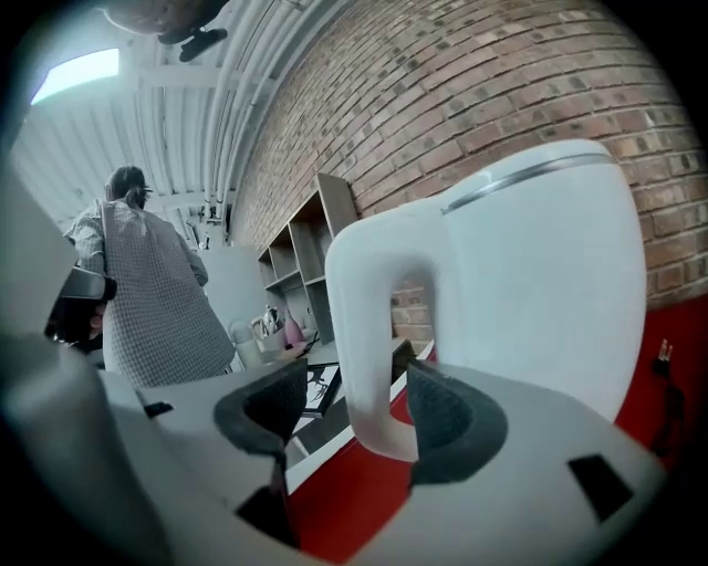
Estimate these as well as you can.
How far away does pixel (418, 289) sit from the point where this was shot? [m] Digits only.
0.478

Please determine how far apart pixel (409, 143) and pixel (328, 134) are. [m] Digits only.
0.408

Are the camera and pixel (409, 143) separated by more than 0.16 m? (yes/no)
yes

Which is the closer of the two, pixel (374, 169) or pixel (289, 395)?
pixel (289, 395)

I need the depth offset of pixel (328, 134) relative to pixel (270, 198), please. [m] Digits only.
-0.520

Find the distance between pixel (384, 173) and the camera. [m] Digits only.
0.463

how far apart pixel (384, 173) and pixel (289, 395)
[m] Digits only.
0.569

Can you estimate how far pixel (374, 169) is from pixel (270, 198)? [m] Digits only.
0.954

